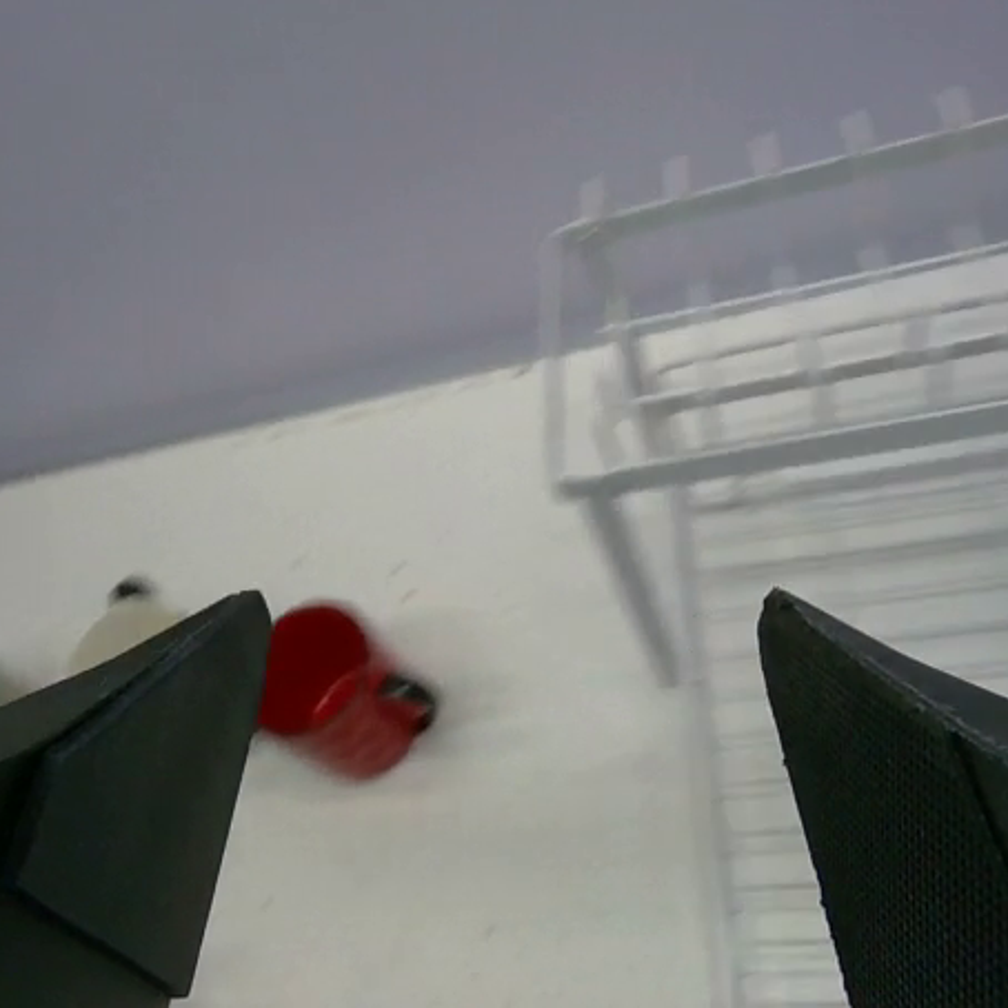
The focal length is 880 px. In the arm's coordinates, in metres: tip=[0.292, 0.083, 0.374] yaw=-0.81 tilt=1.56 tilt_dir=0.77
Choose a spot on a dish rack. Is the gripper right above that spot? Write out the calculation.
Dish rack: at (909, 442)
Spot straight below the gripper: (773, 978)
Offset right in the picture ≈ 0.095 m
Offset up in the picture ≈ 0.118 m
Picture right, in the arm's axes = (cos(yaw), sin(yaw)) = (cos(-0.81), sin(-0.81)) = (0.689, -0.724)
Picture up, in the arm's axes = (-sin(yaw), cos(yaw)) = (0.724, 0.689)
Move = offset right * picture right + offset up * picture up = 0.095 * (0.689, -0.724) + 0.118 * (0.724, 0.689) = (0.151, 0.013) m
Goal = tip + move = (0.292, 0.083) + (0.151, 0.013) = (0.443, 0.096) m
Length of the move = sqrt(0.151^2 + 0.013^2) = 0.152 m
Lined up (within 0.02 m)? 0.152 >= 0.02, so no
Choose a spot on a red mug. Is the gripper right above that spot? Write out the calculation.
Red mug: at (356, 702)
Spot straight below the gripper: (773, 978)
Offset right in the picture ≈ -0.193 m
Offset up in the picture ≈ 0.132 m
Picture right, in the arm's axes = (cos(yaw), sin(yaw)) = (cos(-0.81), sin(-0.81)) = (0.689, -0.724)
Picture up, in the arm's axes = (-sin(yaw), cos(yaw)) = (0.724, 0.689)
Move = offset right * picture right + offset up * picture up = -0.193 * (0.689, -0.724) + 0.132 * (0.724, 0.689) = (-0.037, 0.231) m
Goal = tip + move = (0.292, 0.083) + (-0.037, 0.231) = (0.255, 0.314) m
Length of the move = sqrt((-0.037)^2 + 0.231^2) = 0.234 m
Lined up (within 0.02 m)? 0.234 >= 0.02, so no
